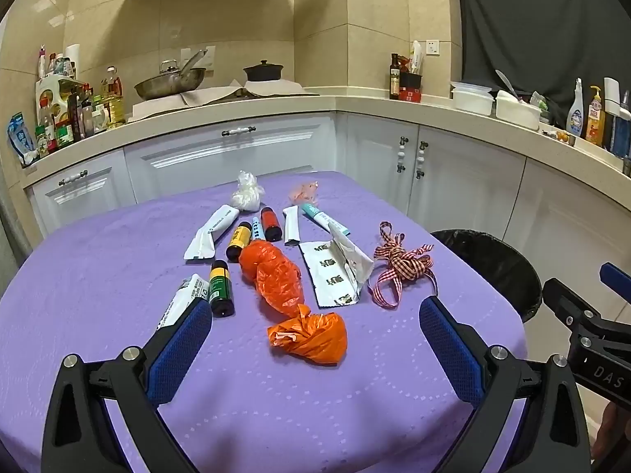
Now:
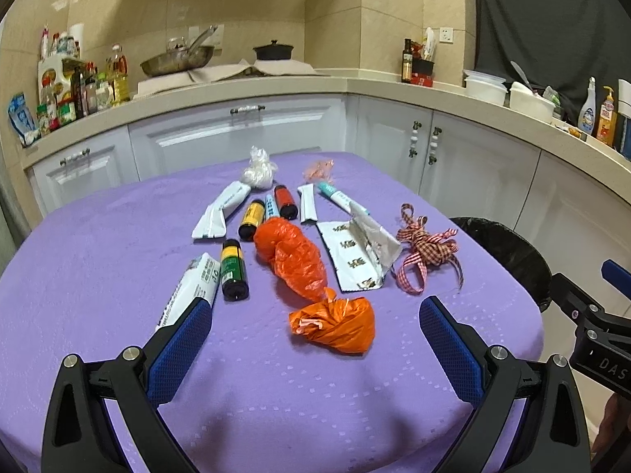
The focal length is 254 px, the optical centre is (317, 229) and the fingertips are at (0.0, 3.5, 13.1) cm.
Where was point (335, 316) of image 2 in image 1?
[309, 329]
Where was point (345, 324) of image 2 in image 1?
[316, 337]
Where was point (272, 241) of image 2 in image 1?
[255, 262]
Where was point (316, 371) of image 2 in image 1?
[293, 380]
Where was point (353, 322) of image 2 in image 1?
[323, 335]
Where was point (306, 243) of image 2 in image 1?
[284, 264]
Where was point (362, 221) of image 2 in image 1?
[340, 241]
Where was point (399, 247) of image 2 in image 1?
[372, 265]
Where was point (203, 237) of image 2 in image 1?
[194, 258]
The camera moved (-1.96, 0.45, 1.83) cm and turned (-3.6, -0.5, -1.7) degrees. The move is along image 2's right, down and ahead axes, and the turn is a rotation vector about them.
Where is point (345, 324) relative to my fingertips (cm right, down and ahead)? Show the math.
In image 1: (316, 337)
Lens distortion: small
With the camera's turn undone = (316, 337) rotated by (3.6, 0.5, 1.7) degrees = (315, 319)
Parallax in x = 315 - 345 = -30 px
Pixels from centre = 315 - 317 = -2 px
Depth = (focal length * move right - pixels from centre * move ahead) / parallax = (254 * (-1.96) - (-2) * 1.83) / (-30) = (-497.84 - (-3.66)) / (-30) = -494.18 / (-30) = 16.5 cm
Right of the camera: about 1.9 cm
Down from the camera: about 6.5 cm
Offset = (right, down, depth) - fingertips = (1.9, 6.5, 16.5) - (0.0, 3.5, 13.1) = (1.9, 3.0, 3.4) cm
Would the fingertips close on that exact spot? no
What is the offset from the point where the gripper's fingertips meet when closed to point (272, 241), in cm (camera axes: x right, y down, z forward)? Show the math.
In image 1: (255, 262)
Lens distortion: too large to triangulate
Depth by eye: about 22.7 cm
Right of the camera = (x - centre x) * depth / focal length = (272 - 317) * 22.7 / 254 = -4.0 cm
Down from the camera = (y - centre y) * depth / focal length = (241 - 229) * 22.7 / 254 = 1.1 cm
Offset = (right, down, depth) - fingertips = (-4.0, 1.1, 22.7) - (0.0, 3.5, 13.1) = (-4.0, -2.4, 9.6) cm
Would the fingertips close on that exact spot? no
